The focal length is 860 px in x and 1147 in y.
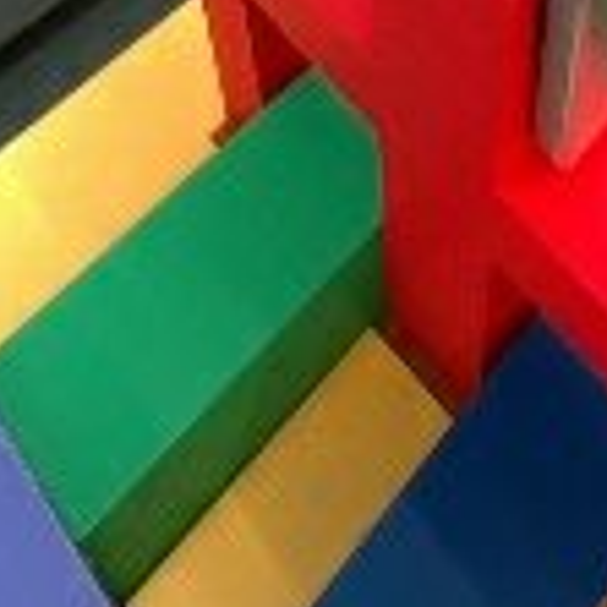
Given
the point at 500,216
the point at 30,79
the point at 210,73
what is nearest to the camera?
the point at 500,216

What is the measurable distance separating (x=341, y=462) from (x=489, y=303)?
0.047 metres

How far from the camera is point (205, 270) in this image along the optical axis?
185 millimetres

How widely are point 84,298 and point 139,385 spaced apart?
0.067 feet

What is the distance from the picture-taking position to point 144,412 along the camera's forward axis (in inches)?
6.83

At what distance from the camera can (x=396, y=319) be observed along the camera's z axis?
0.207m

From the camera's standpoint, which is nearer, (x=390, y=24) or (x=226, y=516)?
(x=390, y=24)

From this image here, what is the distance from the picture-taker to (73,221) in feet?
0.748

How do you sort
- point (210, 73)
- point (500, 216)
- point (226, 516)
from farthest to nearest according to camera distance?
1. point (210, 73)
2. point (226, 516)
3. point (500, 216)

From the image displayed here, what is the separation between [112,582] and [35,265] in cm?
7.0

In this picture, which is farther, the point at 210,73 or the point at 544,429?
the point at 210,73

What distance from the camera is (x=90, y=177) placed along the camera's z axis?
0.233 metres

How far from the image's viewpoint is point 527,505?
6.17 inches

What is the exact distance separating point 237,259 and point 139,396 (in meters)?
0.029

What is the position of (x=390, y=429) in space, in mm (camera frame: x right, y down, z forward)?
(20, 21, 196)

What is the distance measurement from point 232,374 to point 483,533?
5.4 cm

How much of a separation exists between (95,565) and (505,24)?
110 millimetres

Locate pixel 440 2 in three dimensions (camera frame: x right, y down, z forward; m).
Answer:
(0.021, -0.035, 0.128)

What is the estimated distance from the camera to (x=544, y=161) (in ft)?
0.465

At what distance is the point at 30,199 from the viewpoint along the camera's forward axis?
0.232 meters

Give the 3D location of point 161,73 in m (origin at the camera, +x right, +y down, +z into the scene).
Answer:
(-0.039, -0.049, 0.246)

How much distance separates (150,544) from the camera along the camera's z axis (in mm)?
184

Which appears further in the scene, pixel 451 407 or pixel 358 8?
pixel 451 407
